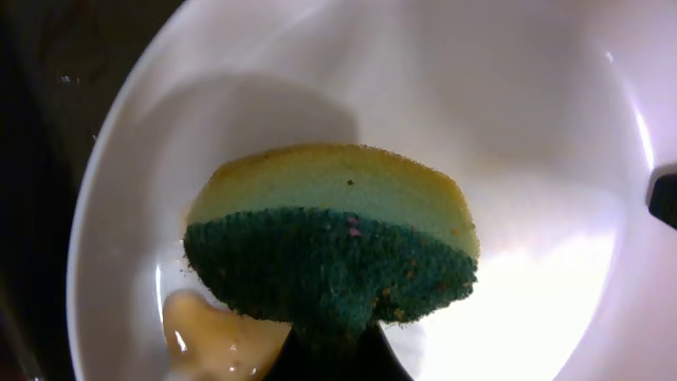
- pixel [359, 240] z-depth: 6.9 centimetres
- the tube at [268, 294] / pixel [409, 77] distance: not in the image
- the yellow-and-green sponge at [333, 249] to pixel [174, 125] straight line: 5.0 centimetres
- measured distance pixel [178, 351] to pixel [243, 112]: 6.7 centimetres
